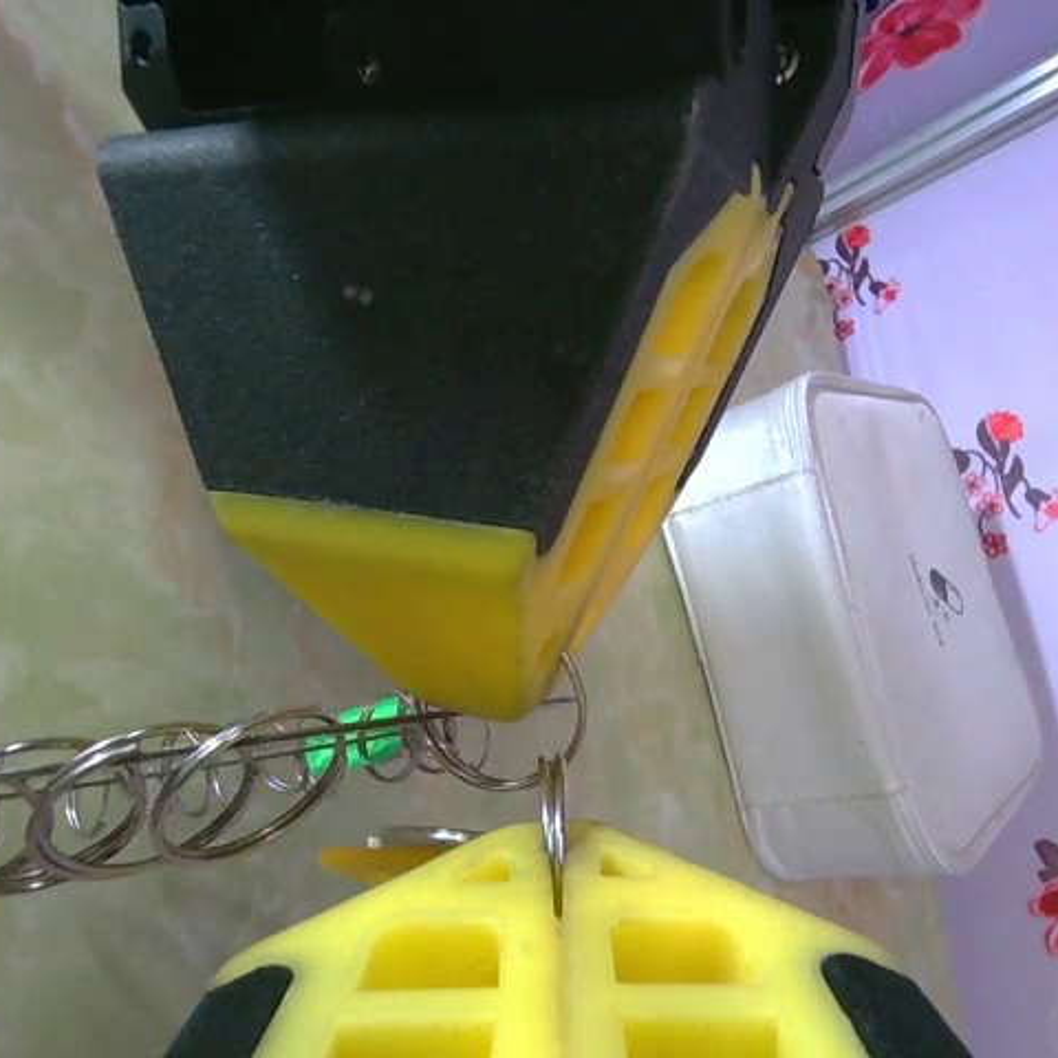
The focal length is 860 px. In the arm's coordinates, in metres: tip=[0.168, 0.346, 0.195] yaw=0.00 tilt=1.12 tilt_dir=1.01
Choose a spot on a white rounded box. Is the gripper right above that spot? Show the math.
White rounded box: pixel (869, 684)
Where the gripper would land: (9, 909)
Gap right in the image ~ 0.316 m
Gap up in the image ~ 0.094 m
Image right, in the arm's axes = (cos(yaw), sin(yaw)) = (cos(0.00), sin(0.00)) = (1.000, 0.000)
Image up, in the arm's axes = (-sin(yaw), cos(yaw)) = (0.000, 1.000)
Move = gap right * image right + gap up * image up = 0.316 * (1.000, 0.000) + 0.094 * (0.000, 1.000) = (0.316, 0.094) m
New position = tip + move = (0.168, 0.346) + (0.316, 0.094) = (0.484, 0.440) m
Distance to move = sqrt(0.316**2 + 0.094**2) = 0.330 m
Lined up (within 0.02 m)? 0.330 >= 0.02, so no
